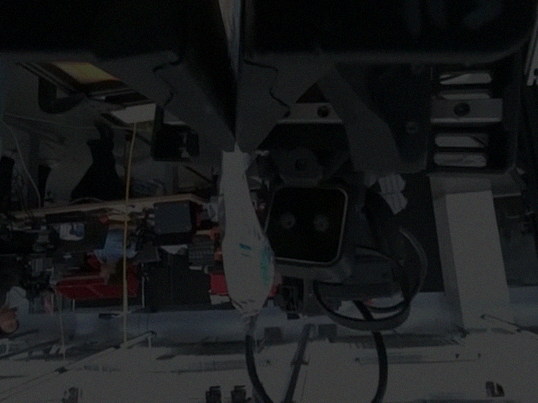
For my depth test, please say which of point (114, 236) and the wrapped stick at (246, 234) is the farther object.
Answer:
Point (114, 236).
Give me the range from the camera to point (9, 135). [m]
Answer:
2.78 metres.
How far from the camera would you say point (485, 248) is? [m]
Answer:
4.85 metres.
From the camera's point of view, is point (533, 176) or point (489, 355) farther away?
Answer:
Point (489, 355).
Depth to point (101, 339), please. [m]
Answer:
5.18 metres.
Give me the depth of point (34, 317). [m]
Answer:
5.11 metres.
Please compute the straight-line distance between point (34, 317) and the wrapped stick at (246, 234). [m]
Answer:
6.18 metres.
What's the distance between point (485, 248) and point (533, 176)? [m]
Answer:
5.10 metres.
